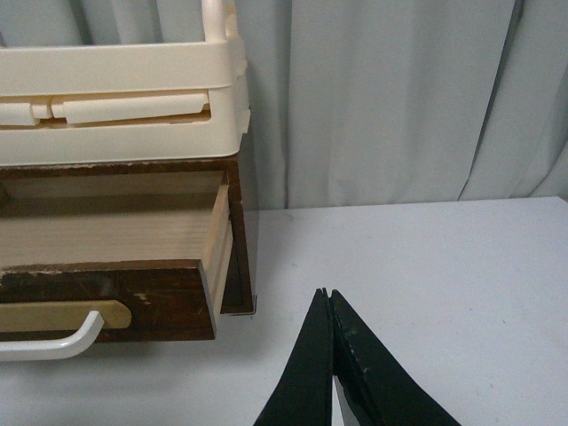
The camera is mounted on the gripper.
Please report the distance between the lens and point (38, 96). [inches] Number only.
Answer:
12.9
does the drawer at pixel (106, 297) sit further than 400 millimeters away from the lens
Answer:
nope
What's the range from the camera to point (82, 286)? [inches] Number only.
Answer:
9.3
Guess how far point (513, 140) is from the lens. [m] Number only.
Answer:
0.614
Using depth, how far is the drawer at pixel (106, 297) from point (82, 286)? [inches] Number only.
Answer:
0.7
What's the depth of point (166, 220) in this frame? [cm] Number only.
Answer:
39.9
